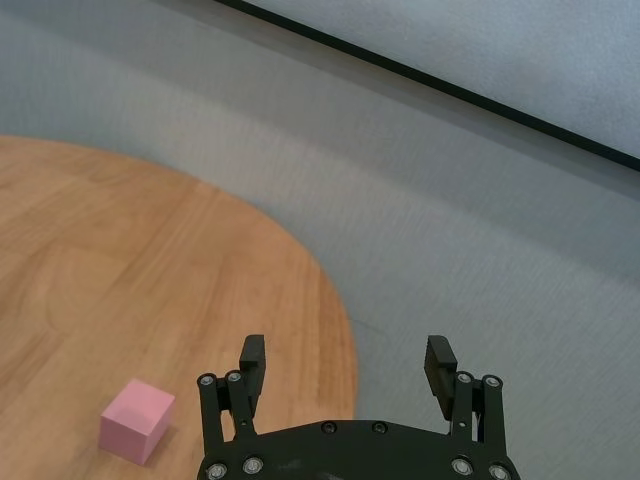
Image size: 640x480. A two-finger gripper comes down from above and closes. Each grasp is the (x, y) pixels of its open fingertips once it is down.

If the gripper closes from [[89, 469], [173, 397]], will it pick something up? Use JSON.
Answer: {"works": true}

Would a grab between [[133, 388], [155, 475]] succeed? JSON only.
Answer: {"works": true}

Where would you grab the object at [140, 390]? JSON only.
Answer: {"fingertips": [[98, 412], [175, 447]]}

